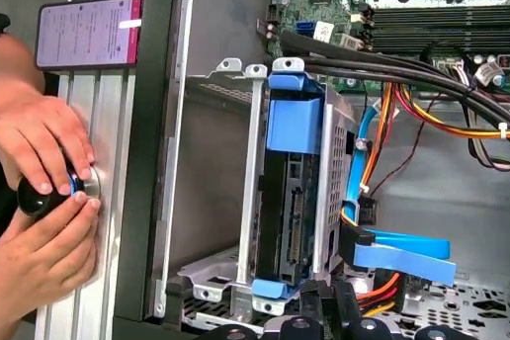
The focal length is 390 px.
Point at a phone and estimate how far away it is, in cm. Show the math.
Position in the image: (91, 34)
Opposite edges: (87, 1), (90, 68)
Apparent span = √((90 − 87)² + (68 − 1)²) = 67 px
Actual span ≈ 7.9 cm
Distance from the camera = focal length × actual span / apparent span = 390 × 7.9 / 67 = 46.0 cm
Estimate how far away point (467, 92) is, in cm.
24.8
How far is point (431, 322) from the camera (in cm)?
22.8
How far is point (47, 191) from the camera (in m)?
0.387
